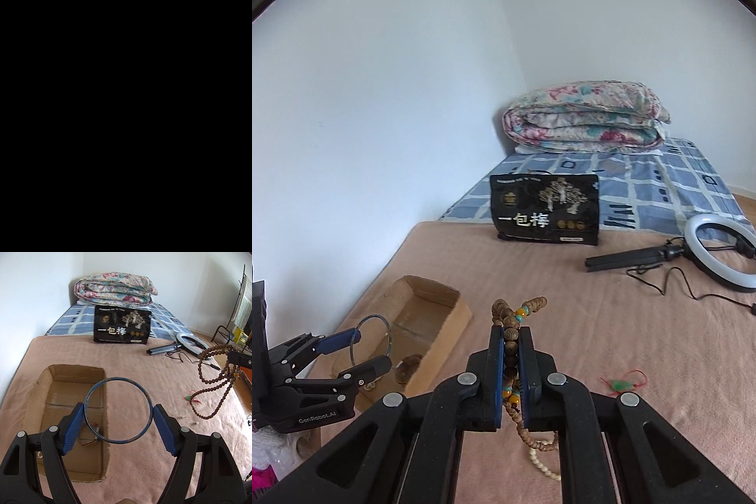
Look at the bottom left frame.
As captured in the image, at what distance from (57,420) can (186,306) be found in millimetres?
1948

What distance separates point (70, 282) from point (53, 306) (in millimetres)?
398

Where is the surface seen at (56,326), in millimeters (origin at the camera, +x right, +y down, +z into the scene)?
(-413, -308, 578)

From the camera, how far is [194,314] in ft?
4.83

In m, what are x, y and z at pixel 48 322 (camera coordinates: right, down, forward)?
(-0.450, -0.326, 0.539)

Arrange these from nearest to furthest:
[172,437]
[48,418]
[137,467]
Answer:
[172,437], [137,467], [48,418]

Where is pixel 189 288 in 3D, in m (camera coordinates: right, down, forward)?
(0.932, -1.248, 1.154)

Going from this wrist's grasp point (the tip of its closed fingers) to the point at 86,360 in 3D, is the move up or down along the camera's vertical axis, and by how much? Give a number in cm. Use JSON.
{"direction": "up", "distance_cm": 9.0}

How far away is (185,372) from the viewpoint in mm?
440

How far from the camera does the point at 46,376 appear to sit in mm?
270

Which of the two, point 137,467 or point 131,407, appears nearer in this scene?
point 137,467

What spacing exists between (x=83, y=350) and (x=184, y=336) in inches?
23.84

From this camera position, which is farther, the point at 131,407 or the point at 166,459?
the point at 131,407

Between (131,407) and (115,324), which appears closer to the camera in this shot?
(131,407)

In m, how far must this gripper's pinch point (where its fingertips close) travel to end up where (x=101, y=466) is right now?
0.17

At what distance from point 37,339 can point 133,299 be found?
870 mm

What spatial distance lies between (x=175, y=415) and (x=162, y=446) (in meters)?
0.10

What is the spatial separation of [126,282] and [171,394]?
3.081 ft

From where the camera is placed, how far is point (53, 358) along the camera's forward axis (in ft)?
1.22

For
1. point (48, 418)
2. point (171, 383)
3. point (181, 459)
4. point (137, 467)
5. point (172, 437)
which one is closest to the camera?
point (181, 459)

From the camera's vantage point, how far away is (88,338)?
1.565ft

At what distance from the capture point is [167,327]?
752 millimetres

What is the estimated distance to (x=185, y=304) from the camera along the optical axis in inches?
53.56

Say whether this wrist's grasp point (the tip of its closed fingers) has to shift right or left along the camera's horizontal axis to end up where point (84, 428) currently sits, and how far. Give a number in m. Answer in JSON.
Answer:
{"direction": "left", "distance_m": 0.084}

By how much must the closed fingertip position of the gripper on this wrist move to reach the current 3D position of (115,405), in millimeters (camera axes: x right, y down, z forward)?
(-17, 41, 173)

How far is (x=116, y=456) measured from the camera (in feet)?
0.72

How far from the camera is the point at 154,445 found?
246mm
